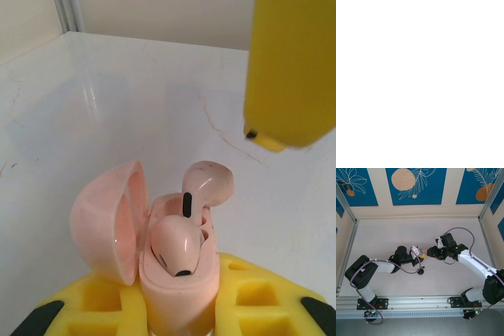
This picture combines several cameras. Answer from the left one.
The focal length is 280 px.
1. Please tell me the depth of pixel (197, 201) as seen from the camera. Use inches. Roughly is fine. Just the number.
3
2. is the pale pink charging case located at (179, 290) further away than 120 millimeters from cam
no
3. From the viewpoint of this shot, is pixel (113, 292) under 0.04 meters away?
no
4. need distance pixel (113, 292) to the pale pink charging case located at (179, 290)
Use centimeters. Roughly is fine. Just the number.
2
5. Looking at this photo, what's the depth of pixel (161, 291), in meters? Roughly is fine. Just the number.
0.06
